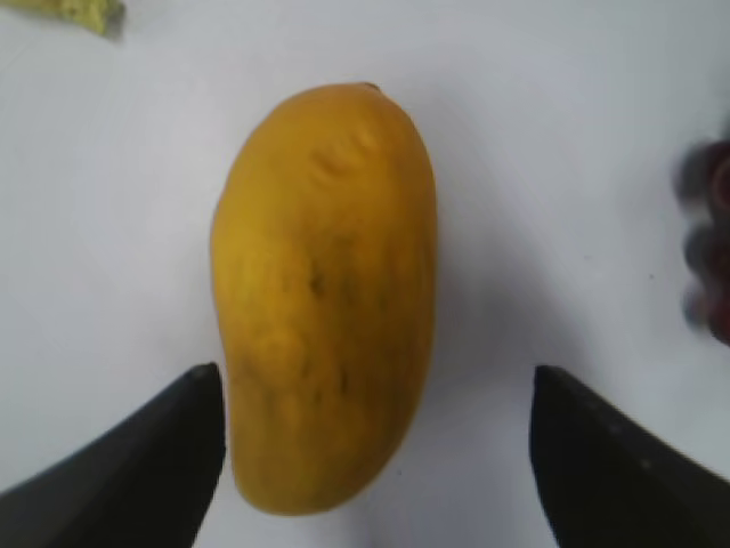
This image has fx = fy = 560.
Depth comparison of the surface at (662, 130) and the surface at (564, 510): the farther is the surface at (662, 130).
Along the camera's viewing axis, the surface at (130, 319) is 7.3 in out.
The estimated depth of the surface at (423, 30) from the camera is 7.0 in.
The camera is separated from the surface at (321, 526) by 7.6 in.
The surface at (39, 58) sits 6.9 in from the camera.
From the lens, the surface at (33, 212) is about 7.1 in away.
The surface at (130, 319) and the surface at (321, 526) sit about 3.8 in from each other.
